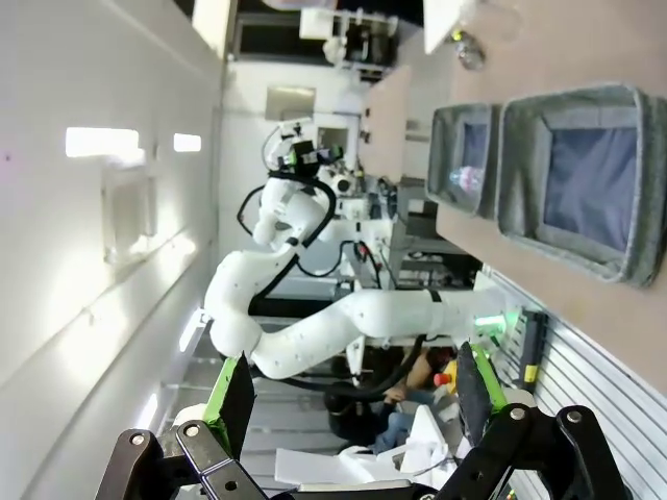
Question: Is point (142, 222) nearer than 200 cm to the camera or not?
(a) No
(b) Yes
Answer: a

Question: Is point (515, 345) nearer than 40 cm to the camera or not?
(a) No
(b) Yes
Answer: a

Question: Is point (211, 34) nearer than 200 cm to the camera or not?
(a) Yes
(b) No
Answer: b

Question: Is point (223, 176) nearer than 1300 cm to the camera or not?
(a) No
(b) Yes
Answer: b

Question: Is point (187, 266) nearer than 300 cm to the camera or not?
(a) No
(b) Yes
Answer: a

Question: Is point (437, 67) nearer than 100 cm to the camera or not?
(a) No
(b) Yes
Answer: a

